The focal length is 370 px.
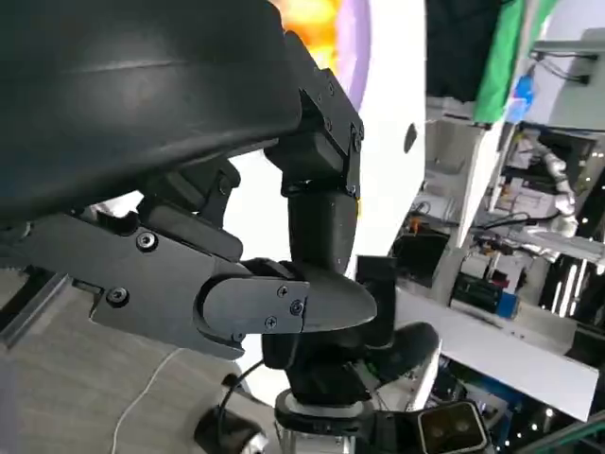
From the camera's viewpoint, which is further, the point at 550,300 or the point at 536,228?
the point at 550,300

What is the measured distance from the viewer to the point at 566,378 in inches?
88.75

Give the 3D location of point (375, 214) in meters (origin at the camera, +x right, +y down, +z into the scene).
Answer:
(0.124, -0.026, 0.678)

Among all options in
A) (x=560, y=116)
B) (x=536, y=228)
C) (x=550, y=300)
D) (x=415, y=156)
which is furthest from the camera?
(x=550, y=300)

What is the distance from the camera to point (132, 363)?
124.2cm

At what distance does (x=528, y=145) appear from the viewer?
2160 mm

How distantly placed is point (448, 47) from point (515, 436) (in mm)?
3899

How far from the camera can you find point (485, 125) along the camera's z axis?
982mm

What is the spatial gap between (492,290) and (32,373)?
14.122 feet

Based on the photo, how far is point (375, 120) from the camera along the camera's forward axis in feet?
1.804

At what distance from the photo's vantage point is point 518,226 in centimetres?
206.2

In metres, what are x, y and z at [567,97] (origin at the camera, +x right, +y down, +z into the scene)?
(0.850, -0.429, 1.203)

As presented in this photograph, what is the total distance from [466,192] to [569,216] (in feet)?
3.419

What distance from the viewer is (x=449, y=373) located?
133.38 inches

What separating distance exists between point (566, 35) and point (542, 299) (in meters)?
3.281

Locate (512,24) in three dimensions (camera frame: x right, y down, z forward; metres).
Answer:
(0.442, -0.442, 0.792)

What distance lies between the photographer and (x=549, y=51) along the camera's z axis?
1252 millimetres

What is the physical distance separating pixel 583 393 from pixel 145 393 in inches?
95.60

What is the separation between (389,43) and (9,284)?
950 mm

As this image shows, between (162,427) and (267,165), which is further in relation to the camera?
(162,427)

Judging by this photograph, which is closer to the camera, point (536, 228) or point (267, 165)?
point (267, 165)

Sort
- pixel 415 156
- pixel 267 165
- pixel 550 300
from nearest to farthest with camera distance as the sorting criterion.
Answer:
1. pixel 267 165
2. pixel 415 156
3. pixel 550 300

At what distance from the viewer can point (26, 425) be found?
98.9 centimetres
